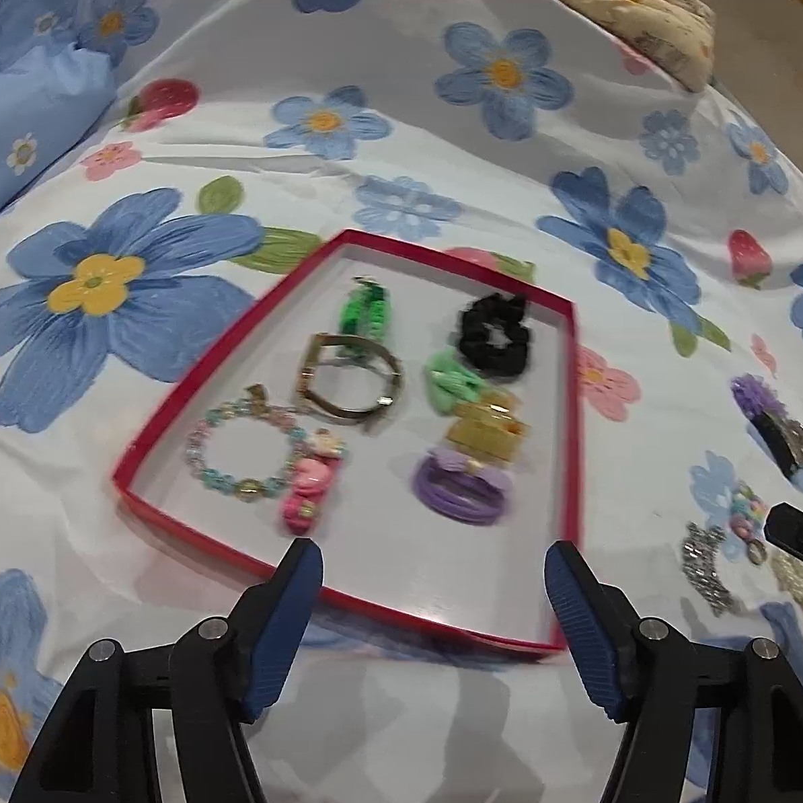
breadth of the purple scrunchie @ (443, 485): 3 cm
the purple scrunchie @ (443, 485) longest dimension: 5 cm
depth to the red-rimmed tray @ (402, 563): 19 cm
